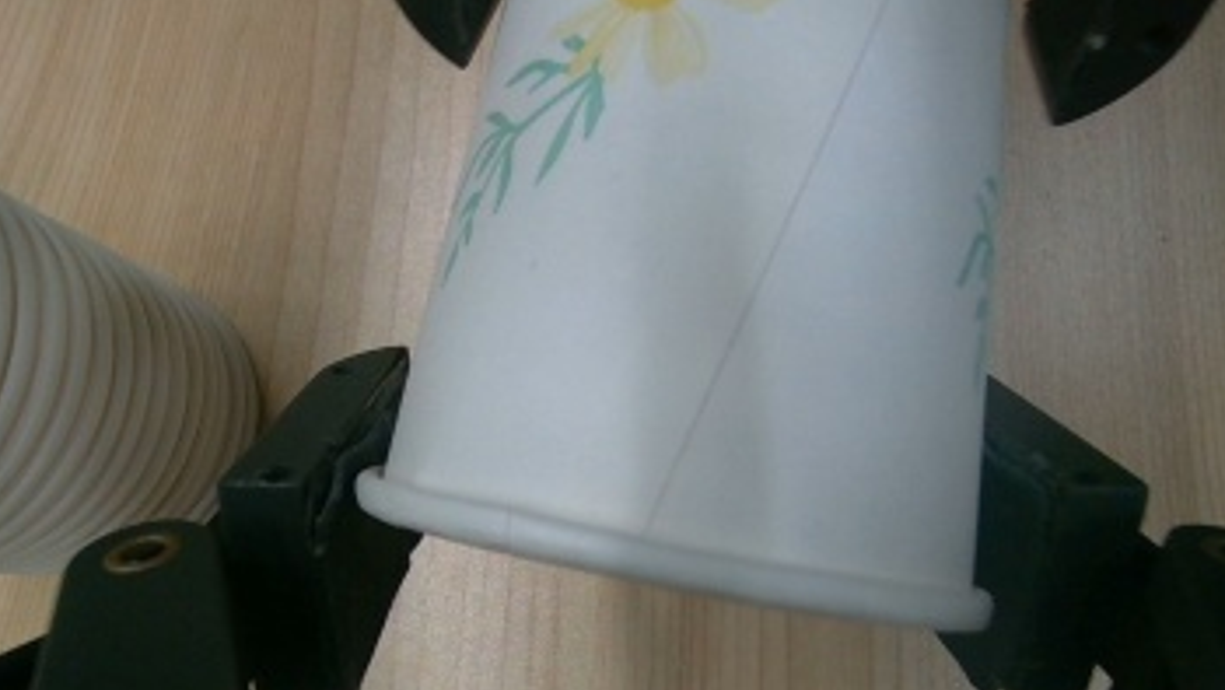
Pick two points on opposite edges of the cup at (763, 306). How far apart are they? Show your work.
True span: about 4.2 cm
Opposite edges: (433, 298), (989, 312)
Apparent span = sqrt((989 - 433)^2 + (312 - 298)^2) = 556 px
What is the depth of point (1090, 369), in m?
0.163
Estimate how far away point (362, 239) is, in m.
0.190
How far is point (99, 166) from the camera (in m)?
0.204
